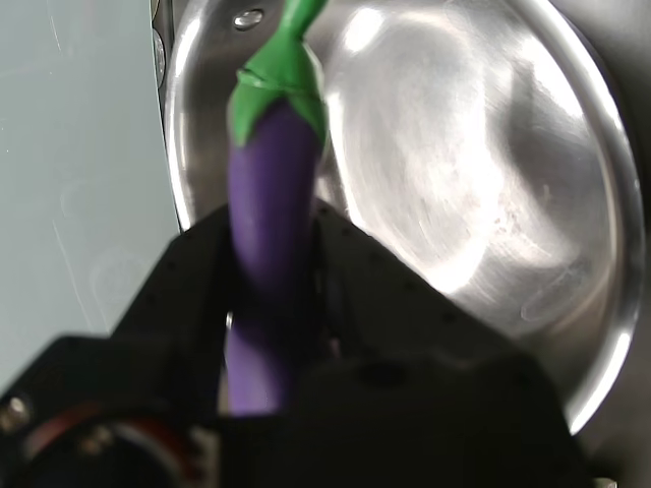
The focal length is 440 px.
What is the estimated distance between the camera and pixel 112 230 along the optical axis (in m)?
0.416

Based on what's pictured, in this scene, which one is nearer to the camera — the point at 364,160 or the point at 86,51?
the point at 364,160

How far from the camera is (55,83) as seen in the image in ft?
1.091

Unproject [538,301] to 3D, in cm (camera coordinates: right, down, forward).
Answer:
(10.8, 2.6, 18.9)

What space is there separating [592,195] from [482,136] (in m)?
0.061

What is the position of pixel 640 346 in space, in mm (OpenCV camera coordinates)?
(158, 48, 156)

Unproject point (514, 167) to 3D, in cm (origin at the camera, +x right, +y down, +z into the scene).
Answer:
(9.0, -3.6, 18.0)

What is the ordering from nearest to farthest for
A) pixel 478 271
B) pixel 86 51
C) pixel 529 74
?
pixel 529 74, pixel 478 271, pixel 86 51

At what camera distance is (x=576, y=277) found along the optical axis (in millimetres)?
169

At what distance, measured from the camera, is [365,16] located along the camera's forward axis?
19.9 centimetres

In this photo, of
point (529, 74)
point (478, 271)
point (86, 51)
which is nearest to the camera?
point (529, 74)

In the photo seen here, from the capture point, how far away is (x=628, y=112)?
0.426 ft

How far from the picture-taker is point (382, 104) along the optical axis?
223mm

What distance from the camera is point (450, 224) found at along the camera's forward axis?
0.218 meters

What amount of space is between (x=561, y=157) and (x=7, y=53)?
43.7 centimetres

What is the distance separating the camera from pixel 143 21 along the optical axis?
371 millimetres

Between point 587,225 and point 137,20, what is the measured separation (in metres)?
0.426

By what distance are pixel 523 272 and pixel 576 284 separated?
30 millimetres

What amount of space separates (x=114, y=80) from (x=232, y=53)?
25.4 centimetres

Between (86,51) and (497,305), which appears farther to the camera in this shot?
(86,51)

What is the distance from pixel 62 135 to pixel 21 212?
0.086 meters

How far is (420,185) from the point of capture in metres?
0.225

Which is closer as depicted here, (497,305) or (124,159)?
(497,305)
